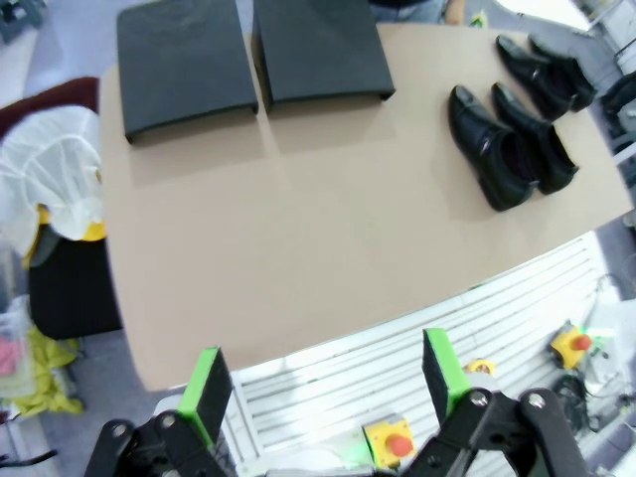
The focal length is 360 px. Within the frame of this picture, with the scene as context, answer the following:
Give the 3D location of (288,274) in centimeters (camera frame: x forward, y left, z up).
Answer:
(52.8, 4.5, -4.5)

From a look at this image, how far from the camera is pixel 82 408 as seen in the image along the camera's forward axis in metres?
1.099

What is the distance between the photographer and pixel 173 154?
21.42 inches

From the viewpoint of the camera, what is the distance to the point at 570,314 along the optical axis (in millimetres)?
754

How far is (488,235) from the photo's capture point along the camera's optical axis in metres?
0.607

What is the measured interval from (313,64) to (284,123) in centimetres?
11.4

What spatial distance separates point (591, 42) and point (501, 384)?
13.957ft

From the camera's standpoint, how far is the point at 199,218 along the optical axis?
52.5 centimetres

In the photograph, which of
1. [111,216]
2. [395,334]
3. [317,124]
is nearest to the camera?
[111,216]

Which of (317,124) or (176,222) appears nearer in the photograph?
(176,222)

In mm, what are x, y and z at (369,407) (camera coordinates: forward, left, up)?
(628, -93, -307)

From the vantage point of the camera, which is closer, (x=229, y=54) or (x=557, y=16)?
(x=229, y=54)

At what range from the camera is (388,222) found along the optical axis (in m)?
0.578

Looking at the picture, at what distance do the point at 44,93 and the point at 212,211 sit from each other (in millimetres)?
659

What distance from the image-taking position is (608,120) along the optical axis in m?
2.240

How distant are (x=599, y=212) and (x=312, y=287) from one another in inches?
28.48

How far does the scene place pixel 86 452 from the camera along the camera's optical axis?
107.9cm

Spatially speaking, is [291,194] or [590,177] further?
[590,177]

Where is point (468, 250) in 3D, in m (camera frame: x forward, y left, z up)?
(0.591, -0.258, -0.012)

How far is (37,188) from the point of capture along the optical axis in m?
0.788

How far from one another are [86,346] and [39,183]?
72.1cm

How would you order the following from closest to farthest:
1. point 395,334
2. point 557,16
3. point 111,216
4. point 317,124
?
point 111,216 → point 317,124 → point 395,334 → point 557,16

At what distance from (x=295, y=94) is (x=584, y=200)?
0.692 m
